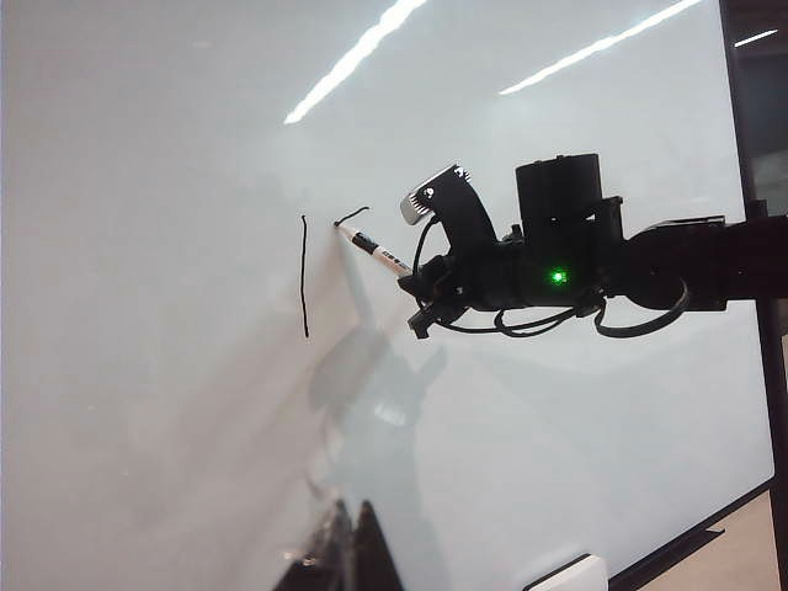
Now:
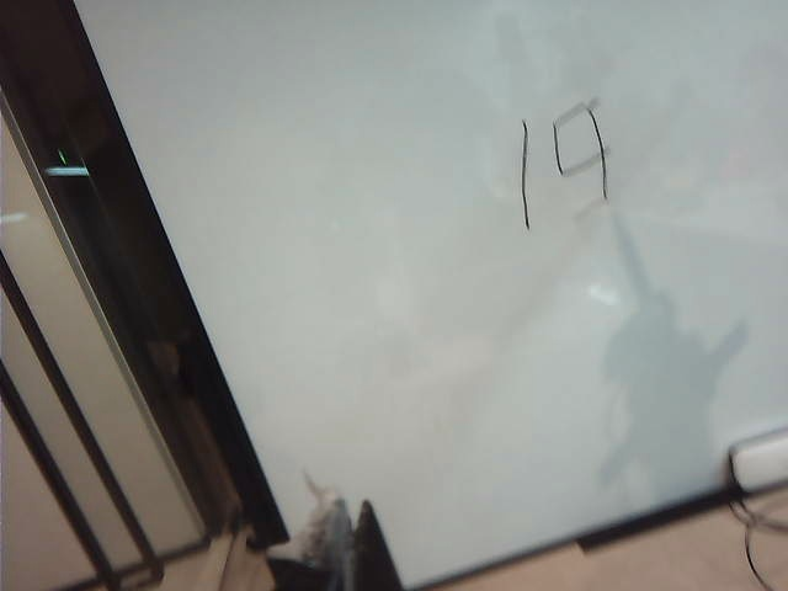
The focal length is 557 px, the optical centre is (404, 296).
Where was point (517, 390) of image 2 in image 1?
[289, 543]
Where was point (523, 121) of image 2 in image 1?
[303, 216]
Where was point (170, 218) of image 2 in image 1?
out of view
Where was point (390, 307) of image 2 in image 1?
[117, 439]
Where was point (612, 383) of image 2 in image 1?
[401, 522]
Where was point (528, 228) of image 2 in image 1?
[308, 340]
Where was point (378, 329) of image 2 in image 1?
[95, 471]
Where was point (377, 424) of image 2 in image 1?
out of view
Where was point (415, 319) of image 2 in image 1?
[153, 455]
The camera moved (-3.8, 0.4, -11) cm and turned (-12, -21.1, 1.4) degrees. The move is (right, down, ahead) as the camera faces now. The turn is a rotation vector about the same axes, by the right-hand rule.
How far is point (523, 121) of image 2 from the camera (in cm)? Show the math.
In image 1: (303, 216)
Lens distortion: small
Corrected for the turn = (303, 216) rotated by (12, 21.1, -1.4) degrees = (508, 90)
Shift in y = 90 - 121 = -31 px
Pixels from centre = 90 - 296 = -206 px
Depth = (focal length × move down - pixels from centre × move ahead) / shift = (557 × 0.4 - (-206) × (-11)) / (-31) = (222.8 - 2266) / (-31) = -2043.2 / (-31) = 65.9 cm
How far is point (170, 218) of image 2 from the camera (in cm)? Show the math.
In image 1: out of view, so can't triangulate
Depth by eye ≈ 65.0 cm
